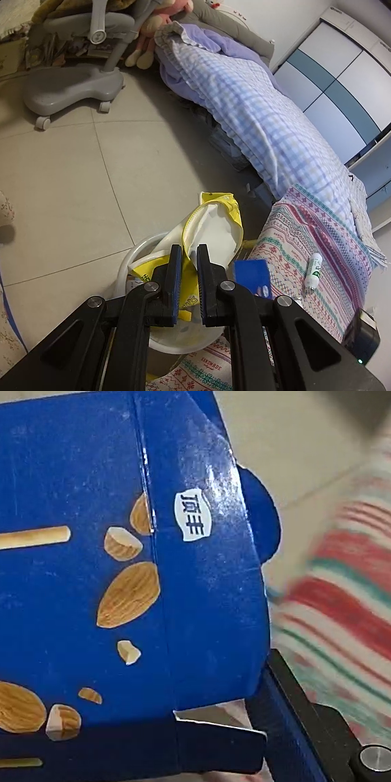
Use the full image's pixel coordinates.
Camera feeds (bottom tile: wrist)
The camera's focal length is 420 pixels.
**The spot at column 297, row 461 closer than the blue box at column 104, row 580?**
no

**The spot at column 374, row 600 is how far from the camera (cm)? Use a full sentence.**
From the lens, the spot at column 374, row 600 is about 18.1 cm away.

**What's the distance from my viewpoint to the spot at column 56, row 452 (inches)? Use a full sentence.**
Looking through the camera, the spot at column 56, row 452 is about 4.6 in away.

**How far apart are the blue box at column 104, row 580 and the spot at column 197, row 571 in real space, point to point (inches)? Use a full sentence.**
The Euclidean distance from the blue box at column 104, row 580 to the spot at column 197, row 571 measures 0.9 in.

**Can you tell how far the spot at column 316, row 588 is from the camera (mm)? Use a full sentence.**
The spot at column 316, row 588 lies at roughly 187 mm from the camera.

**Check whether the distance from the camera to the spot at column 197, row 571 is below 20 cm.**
yes

